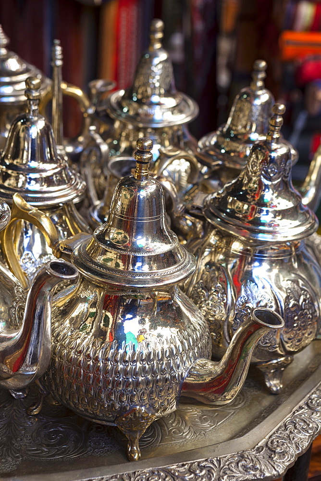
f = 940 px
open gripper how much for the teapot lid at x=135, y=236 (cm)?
8.1 centimeters
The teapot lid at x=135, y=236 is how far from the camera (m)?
0.663 meters
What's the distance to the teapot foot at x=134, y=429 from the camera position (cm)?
68.1 centimeters
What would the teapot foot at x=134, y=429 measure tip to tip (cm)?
3.9 centimeters
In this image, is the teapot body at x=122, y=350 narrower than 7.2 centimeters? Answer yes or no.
No
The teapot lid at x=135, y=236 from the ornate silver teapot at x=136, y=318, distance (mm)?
59 millimeters
